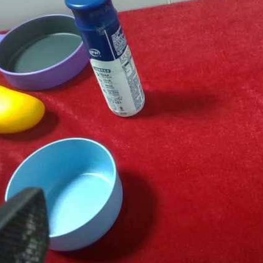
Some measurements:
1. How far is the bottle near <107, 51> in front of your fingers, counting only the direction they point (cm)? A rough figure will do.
32 cm
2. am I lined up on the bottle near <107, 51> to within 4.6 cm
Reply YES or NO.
NO
